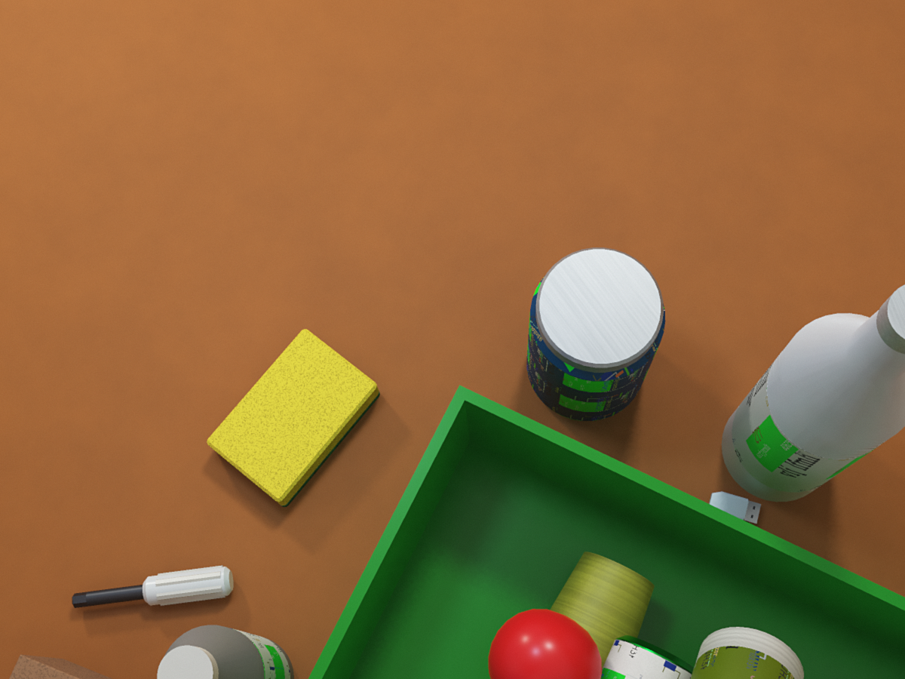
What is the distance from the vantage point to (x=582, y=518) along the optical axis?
0.82m

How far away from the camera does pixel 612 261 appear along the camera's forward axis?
73.4 cm

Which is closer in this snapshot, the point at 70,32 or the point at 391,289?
the point at 391,289

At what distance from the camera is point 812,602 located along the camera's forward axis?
0.78 metres

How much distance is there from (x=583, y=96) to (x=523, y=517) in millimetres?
330

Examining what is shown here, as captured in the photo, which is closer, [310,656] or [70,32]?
[310,656]

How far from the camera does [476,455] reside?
2.743 ft

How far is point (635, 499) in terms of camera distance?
75.4 cm

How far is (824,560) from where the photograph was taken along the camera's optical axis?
691 mm

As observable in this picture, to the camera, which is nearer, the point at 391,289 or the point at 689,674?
the point at 689,674

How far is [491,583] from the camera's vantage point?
0.81 m

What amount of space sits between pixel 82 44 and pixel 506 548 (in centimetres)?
52.2

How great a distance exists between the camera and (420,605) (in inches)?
31.78

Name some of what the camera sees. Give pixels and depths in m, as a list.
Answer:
- jar [593,333]: 0.721 m
- sponge [294,417]: 0.825 m

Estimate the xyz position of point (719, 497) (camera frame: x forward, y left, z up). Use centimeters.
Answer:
(81.6, -18.4, -10.9)

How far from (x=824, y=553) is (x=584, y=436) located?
0.18 m

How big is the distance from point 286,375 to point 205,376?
70 mm

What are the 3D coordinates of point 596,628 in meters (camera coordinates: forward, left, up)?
(0.736, -0.089, -0.179)
